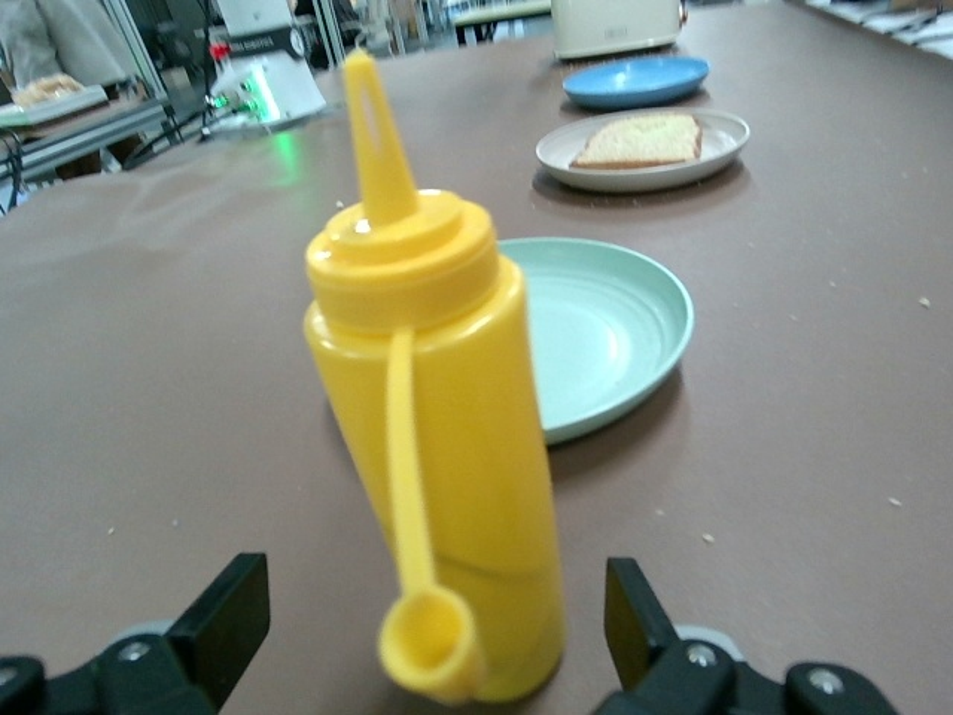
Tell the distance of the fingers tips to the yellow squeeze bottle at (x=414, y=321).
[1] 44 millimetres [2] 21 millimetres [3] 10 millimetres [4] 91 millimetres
4
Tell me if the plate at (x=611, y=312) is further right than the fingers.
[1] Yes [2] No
1
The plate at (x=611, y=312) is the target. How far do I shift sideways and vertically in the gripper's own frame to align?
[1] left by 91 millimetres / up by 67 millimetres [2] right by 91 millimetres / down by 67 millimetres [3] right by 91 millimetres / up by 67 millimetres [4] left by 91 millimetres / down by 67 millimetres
3
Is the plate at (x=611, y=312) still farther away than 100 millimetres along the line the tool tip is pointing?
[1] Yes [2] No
1
